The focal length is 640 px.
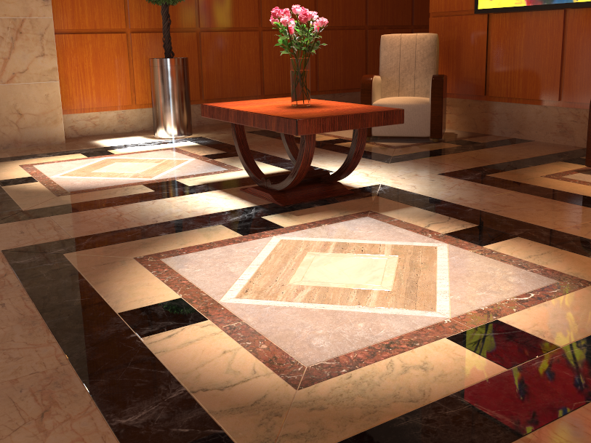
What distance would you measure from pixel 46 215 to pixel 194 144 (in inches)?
99.2

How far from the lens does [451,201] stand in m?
3.70

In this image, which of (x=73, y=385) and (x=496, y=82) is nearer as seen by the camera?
(x=73, y=385)

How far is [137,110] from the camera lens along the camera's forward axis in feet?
22.8

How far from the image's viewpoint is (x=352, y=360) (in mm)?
1931

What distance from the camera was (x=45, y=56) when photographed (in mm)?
5977

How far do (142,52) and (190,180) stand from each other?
296 centimetres

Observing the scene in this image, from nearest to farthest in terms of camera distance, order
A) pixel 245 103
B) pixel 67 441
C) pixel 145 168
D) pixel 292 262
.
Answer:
pixel 67 441 < pixel 292 262 < pixel 245 103 < pixel 145 168

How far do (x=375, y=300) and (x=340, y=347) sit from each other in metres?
0.39

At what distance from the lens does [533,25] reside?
216 inches

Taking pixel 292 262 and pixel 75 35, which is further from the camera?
pixel 75 35

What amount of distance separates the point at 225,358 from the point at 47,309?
79cm

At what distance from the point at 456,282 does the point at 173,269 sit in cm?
115

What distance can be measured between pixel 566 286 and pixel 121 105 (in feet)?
17.8

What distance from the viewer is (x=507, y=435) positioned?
1.57m

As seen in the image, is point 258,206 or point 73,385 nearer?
point 73,385

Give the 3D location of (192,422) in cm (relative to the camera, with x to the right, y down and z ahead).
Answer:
(-26, 50, 164)

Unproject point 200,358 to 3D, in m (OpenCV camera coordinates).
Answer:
(-0.28, 0.41, 1.96)

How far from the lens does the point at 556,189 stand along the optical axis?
3940 mm

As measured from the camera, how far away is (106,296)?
8.03 feet

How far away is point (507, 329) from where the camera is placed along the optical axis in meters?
2.11

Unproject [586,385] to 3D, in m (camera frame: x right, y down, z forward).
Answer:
(0.78, 0.44, 1.77)

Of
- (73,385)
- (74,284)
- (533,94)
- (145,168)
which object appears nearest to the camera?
(73,385)
